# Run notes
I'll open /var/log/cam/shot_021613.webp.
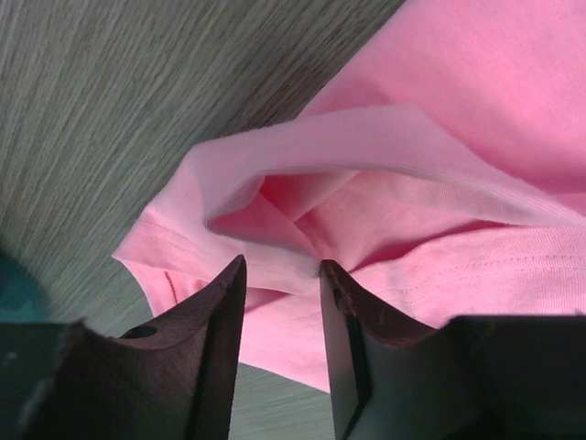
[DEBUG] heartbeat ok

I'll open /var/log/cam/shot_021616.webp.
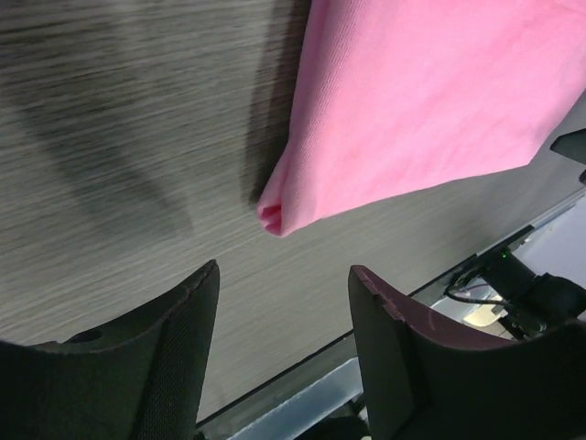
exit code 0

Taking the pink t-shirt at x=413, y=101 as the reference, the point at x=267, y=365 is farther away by 7.8 inches.
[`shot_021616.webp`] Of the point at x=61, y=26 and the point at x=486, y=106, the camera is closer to the point at x=61, y=26.
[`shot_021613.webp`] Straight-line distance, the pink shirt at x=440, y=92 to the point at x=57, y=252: 10.2 inches.
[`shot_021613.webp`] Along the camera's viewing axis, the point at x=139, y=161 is 7.0 inches out.
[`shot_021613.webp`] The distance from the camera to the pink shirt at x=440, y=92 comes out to 4.5 inches.
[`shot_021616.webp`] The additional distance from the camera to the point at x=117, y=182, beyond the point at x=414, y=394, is 1.9 inches.
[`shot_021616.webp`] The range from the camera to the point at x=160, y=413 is 3.1 inches.
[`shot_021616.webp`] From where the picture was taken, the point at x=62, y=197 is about 4.4 inches away.
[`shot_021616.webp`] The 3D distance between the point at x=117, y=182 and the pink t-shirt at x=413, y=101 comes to 4.9 inches.
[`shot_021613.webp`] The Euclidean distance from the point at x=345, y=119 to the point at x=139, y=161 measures 4.6 inches.
